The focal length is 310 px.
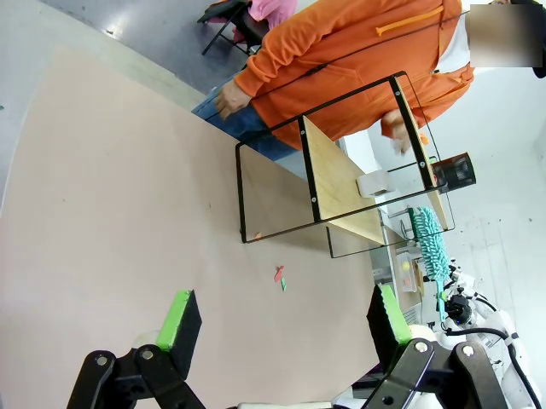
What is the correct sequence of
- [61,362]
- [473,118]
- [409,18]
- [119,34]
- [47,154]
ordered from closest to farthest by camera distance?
[61,362]
[47,154]
[409,18]
[119,34]
[473,118]

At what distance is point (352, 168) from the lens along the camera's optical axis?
2.374 ft

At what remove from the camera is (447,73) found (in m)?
0.67

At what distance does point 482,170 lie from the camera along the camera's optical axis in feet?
11.31

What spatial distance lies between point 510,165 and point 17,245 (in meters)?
4.52

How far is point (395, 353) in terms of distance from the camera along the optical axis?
10.7 centimetres

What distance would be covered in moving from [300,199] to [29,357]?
718 millimetres

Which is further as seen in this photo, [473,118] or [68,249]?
[473,118]

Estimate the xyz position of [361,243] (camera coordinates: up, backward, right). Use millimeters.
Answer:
(-92, -1191, 326)

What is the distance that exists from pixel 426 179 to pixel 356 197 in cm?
29.1

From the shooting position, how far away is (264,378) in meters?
0.50

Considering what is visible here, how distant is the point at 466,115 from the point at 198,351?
332.7cm

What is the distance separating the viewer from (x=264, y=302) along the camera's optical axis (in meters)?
0.57

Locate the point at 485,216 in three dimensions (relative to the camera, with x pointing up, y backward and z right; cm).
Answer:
(4.3, -335.9, 266.3)

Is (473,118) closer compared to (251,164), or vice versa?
(251,164)

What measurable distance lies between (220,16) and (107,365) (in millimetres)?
2625

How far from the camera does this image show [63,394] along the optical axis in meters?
0.23

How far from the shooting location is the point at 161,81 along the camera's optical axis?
64.12 inches

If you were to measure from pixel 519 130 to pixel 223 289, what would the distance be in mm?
3904

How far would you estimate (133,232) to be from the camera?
0.38 metres

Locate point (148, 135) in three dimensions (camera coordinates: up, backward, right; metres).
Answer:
(0.134, -0.442, -0.205)

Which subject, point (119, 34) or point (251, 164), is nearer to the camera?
point (251, 164)

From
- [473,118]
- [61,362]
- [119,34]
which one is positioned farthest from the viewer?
[473,118]
